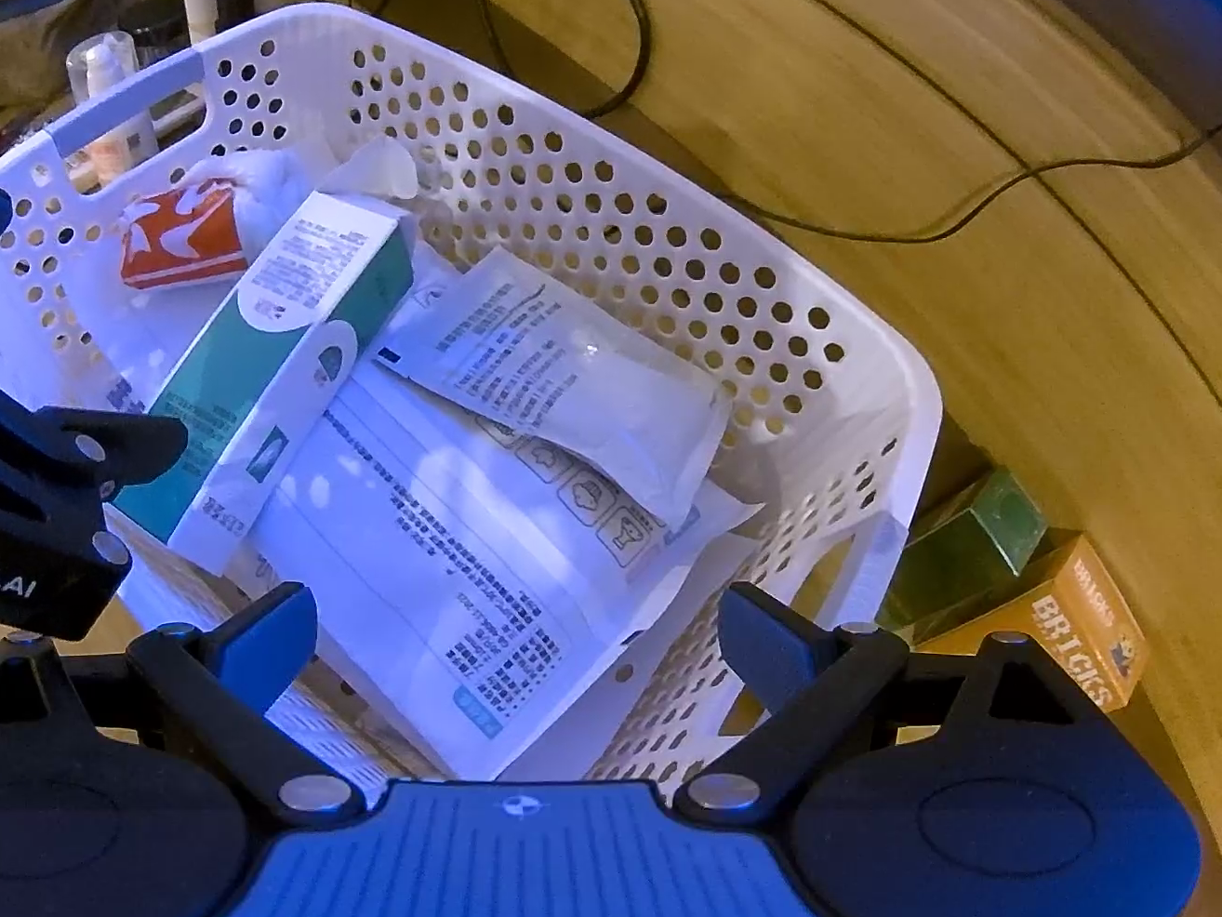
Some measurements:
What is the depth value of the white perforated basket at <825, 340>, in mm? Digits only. 223
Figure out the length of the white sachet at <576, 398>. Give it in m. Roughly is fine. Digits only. 0.12
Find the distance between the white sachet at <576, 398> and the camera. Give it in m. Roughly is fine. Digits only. 0.24
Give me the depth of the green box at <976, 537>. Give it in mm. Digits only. 250
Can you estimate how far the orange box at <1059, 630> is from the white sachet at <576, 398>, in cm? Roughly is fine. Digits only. 24
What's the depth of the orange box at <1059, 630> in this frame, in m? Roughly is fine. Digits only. 0.23
